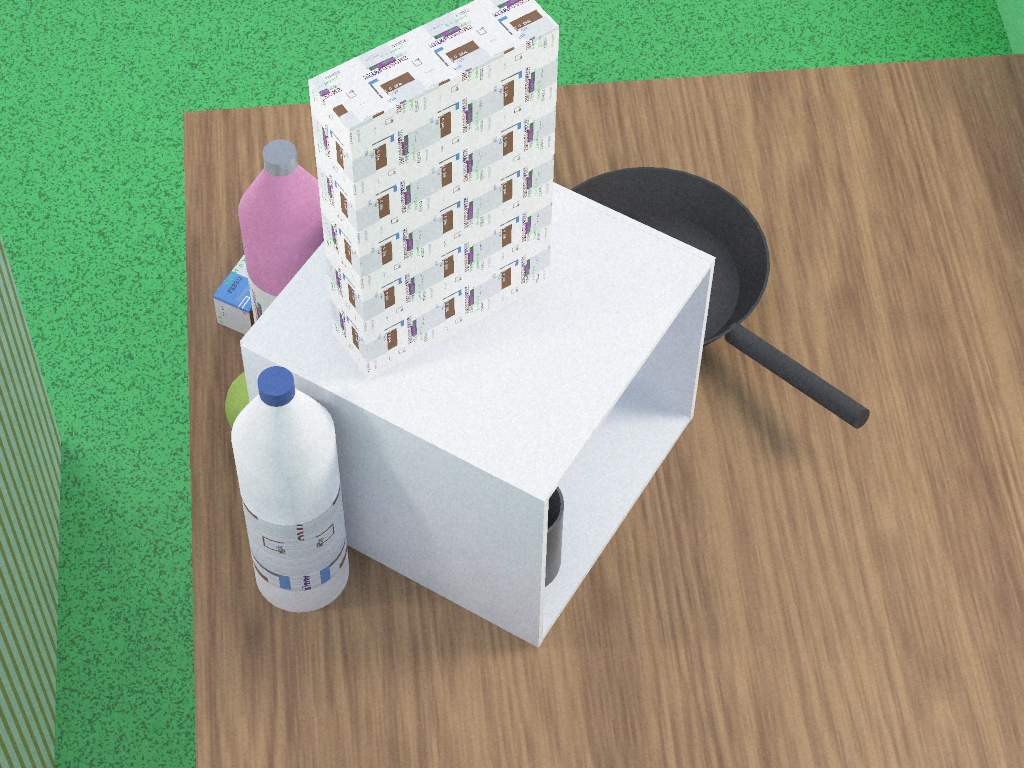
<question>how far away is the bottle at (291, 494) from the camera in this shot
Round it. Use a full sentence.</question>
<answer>From the viewpoint of this photo, the bottle at (291, 494) is 182 cm away.</answer>
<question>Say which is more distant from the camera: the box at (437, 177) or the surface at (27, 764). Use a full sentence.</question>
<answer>Of the box at (437, 177) and the surface at (27, 764), the more remote from the camera is the surface at (27, 764).</answer>
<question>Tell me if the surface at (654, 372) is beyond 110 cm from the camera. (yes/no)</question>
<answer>yes</answer>
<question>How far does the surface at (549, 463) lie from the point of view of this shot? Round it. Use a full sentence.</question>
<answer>The camera sees the surface at (549, 463) at a depth of 179 cm.</answer>
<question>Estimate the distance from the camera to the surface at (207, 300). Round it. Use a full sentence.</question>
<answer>Along the camera's viewing axis, the surface at (207, 300) is 220 cm out.</answer>
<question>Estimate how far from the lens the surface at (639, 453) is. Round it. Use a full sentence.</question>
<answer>The range from the camera to the surface at (639, 453) is 209 cm.</answer>
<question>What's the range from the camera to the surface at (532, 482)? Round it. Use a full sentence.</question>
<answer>The camera sees the surface at (532, 482) at a depth of 178 cm.</answer>
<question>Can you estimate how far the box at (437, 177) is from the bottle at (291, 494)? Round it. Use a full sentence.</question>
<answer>The Euclidean distance from the bottle at (291, 494) to the box at (437, 177) measures 32 cm.</answer>
